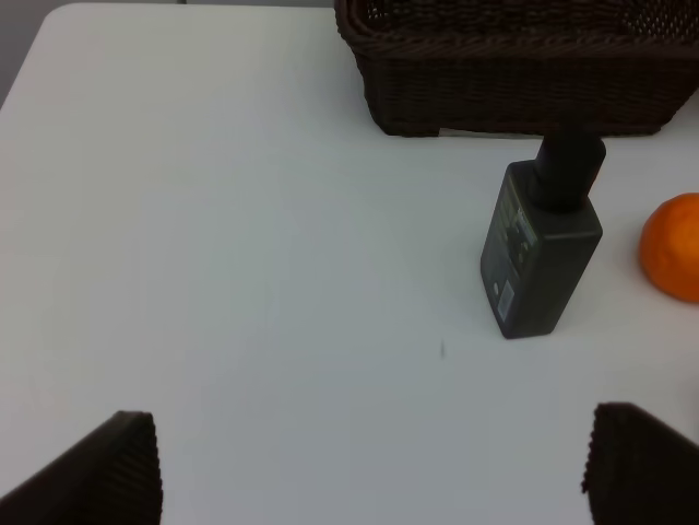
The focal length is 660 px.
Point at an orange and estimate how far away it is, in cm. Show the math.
Pixel: (675, 246)
Edge pixels: (668, 200), (668, 294)
Size in the image = 294 - 200 = 94 px
Actual size ≈ 6.4 cm
Depth = focal length * actual size / size in the image = 660 * 6.4 / 94 = 44.9 cm
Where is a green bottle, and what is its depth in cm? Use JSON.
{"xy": [541, 248], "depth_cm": 35.9}
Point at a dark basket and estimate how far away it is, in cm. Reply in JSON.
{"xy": [513, 67], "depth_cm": 47.3}
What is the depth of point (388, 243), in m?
0.486
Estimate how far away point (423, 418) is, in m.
0.397
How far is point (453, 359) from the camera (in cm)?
42.4
